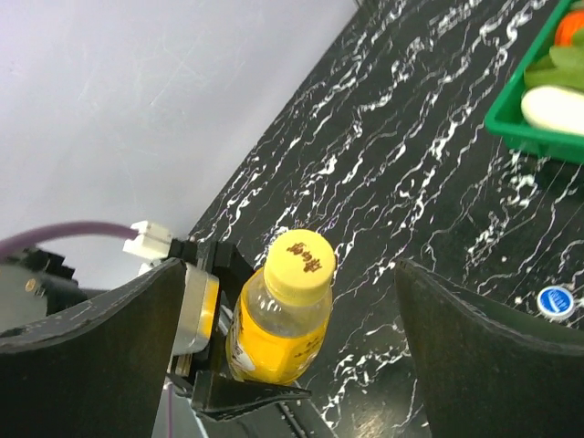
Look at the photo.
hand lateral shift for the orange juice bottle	0.3cm left
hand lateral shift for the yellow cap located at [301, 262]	0.4cm right
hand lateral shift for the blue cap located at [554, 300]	25.7cm right
